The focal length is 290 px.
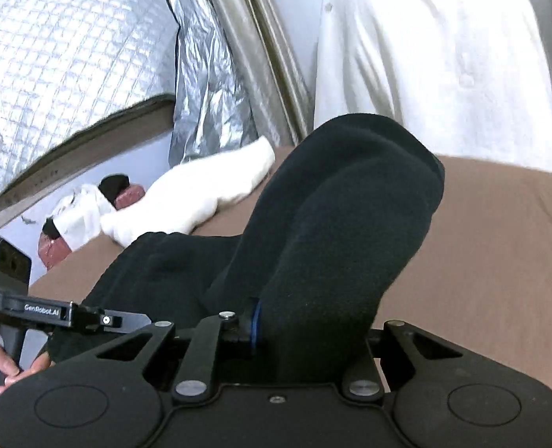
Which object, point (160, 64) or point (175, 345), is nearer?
point (175, 345)

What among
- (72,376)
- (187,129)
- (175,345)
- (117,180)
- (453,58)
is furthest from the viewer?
(187,129)

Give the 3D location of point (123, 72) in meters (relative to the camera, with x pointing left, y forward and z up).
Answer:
(0.578, 0.917, 0.585)

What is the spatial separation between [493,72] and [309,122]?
38.40 inches

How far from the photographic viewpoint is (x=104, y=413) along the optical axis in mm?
43

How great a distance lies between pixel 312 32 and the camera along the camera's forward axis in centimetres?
122.1

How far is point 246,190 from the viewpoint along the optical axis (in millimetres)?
575

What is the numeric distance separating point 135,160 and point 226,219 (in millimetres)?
849

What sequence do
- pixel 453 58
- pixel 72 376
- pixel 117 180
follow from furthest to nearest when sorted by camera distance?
1. pixel 117 180
2. pixel 453 58
3. pixel 72 376

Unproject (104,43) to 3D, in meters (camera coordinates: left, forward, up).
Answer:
(0.663, 0.851, 0.712)

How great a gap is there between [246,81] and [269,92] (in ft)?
0.394

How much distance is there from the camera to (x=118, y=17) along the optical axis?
0.869 meters

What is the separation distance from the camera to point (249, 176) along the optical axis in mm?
593

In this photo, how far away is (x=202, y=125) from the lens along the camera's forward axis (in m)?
1.213

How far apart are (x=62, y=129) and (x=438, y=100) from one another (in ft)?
3.852

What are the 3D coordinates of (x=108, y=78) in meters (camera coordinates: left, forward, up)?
(0.625, 0.885, 0.557)

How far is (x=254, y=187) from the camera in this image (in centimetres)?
58.8

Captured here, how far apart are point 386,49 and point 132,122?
101.2 centimetres

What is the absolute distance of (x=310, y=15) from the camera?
3.844ft

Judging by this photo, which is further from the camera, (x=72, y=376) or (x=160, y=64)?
(x=160, y=64)

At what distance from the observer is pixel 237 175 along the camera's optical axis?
593mm

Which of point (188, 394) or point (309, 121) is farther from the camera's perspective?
point (309, 121)

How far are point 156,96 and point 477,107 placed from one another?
1.067 metres
